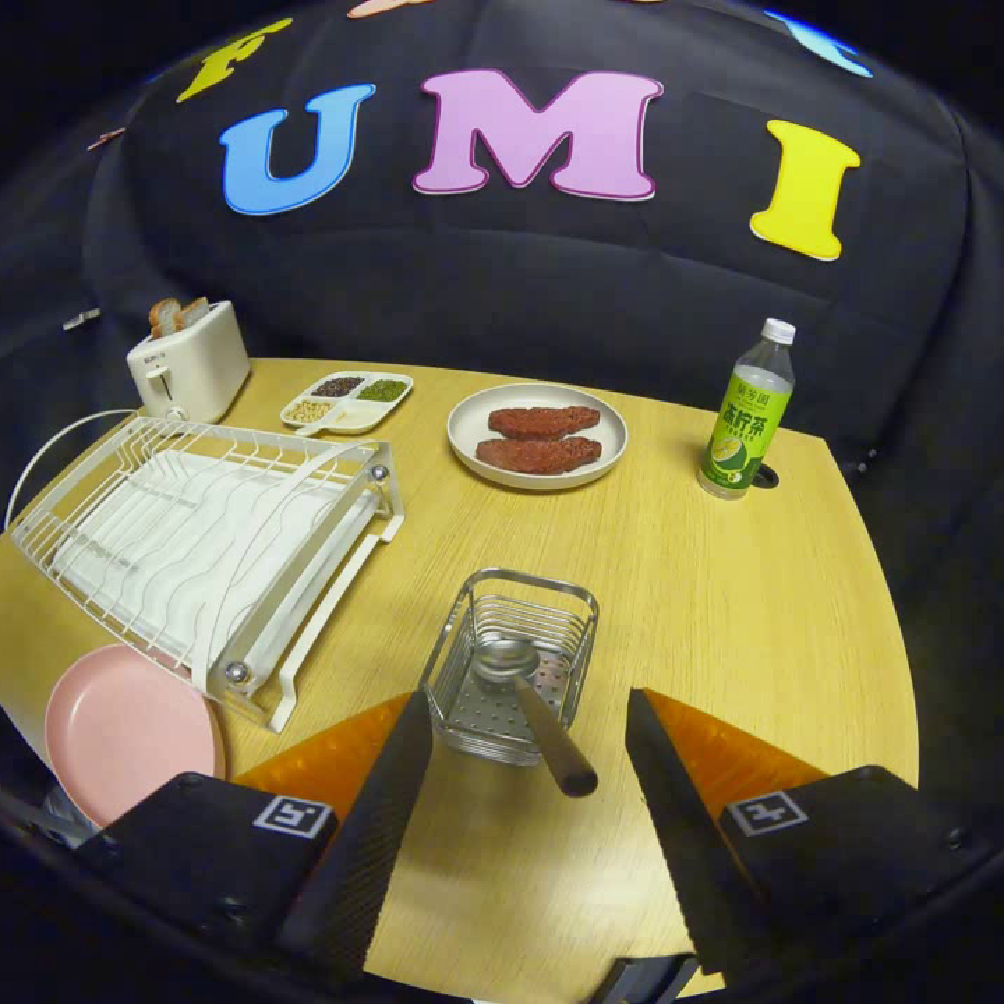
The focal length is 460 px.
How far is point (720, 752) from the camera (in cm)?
9.5
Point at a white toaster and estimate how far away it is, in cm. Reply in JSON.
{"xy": [187, 367], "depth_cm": 43.3}
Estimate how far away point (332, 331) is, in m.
0.683
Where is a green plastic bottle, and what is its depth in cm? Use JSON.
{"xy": [757, 392], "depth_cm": 36.6}
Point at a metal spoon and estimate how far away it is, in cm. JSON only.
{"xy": [504, 664], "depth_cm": 27.8}
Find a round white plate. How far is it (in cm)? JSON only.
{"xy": [516, 395], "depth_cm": 54.5}
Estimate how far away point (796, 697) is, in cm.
28.0
